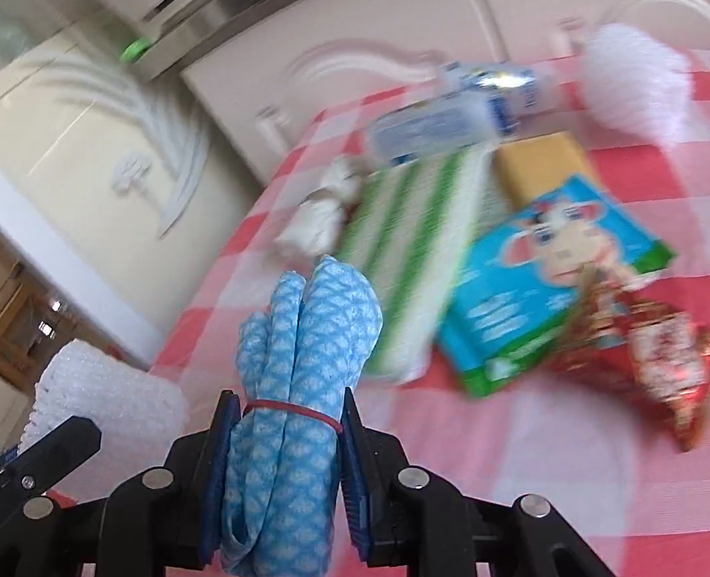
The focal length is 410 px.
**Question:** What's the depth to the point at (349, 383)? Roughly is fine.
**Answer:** 12 centimetres

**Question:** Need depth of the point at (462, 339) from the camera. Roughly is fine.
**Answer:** 18 centimetres

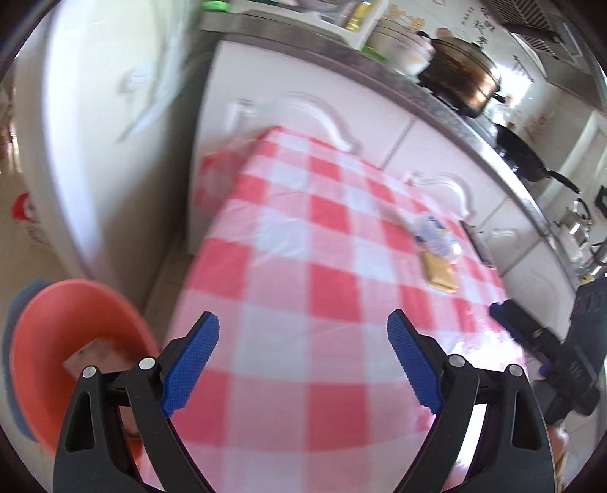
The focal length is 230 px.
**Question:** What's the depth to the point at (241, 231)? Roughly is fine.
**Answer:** 22 centimetres

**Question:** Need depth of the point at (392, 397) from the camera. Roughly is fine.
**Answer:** 17 centimetres

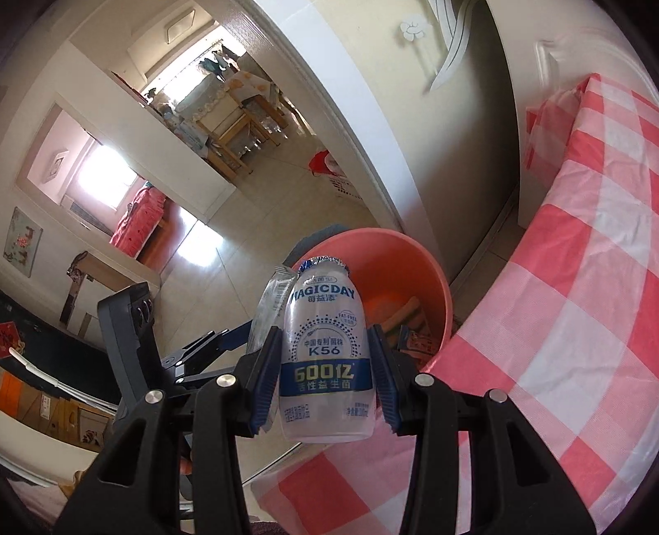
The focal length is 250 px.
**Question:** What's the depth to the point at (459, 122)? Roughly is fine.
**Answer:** 37 centimetres

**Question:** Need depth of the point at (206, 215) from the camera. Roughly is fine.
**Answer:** 201 centimetres

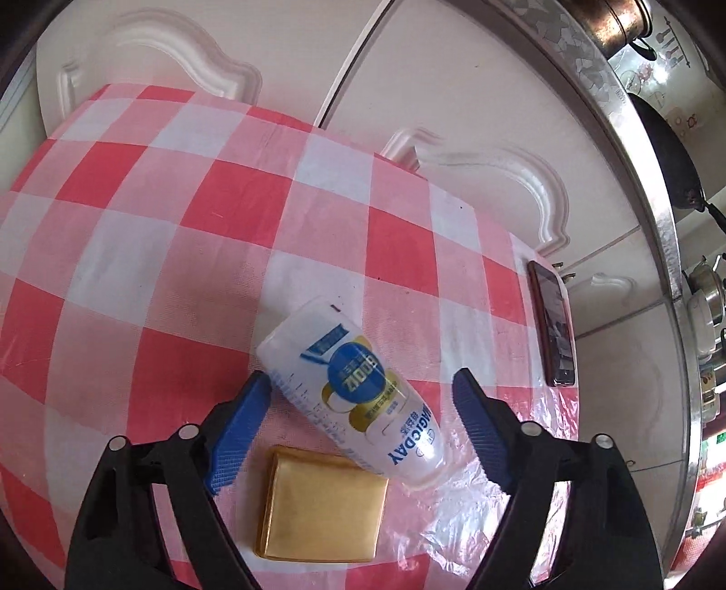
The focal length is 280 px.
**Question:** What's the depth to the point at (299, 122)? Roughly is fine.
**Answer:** 19 centimetres

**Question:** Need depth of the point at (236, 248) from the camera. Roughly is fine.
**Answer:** 13 centimetres

